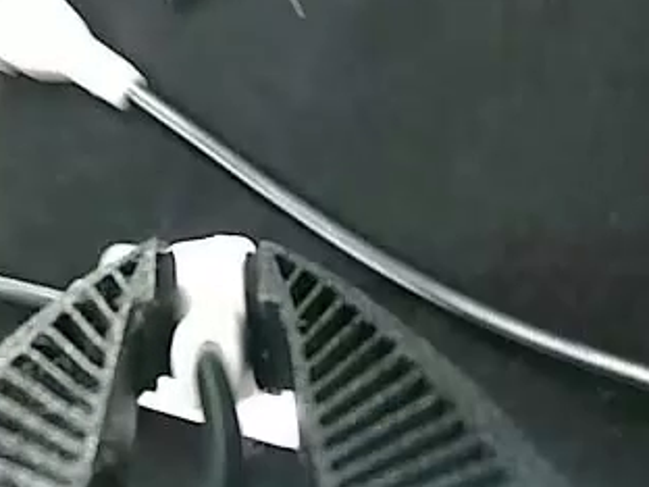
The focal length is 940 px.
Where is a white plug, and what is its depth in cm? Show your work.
Pixel: (23, 28)
Opposite edges: (7, 72), (72, 7)
Apparent size = sqrt((72 - 7)^2 + (72 - 7)^2) = 92 px
Real size: about 2.3 cm
Depth = focal length * real size / apparent size = 940 * 2.3 / 92 = 23.5 cm
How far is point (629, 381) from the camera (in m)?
0.168
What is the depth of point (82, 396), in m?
0.101
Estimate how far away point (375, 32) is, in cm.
20.5
